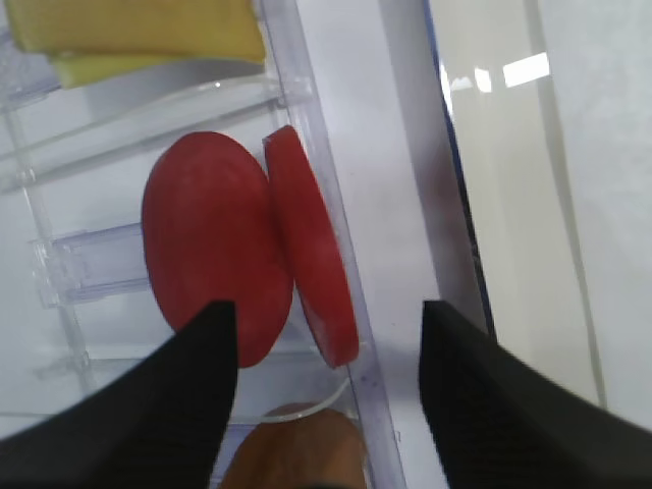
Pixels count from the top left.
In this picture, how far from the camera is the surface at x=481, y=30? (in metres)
0.180 metres.
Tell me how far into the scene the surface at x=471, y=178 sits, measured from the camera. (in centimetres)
19.0 centimetres.
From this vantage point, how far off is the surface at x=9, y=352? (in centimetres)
31.3 centimetres.
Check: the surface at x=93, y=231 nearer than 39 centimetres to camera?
Yes.
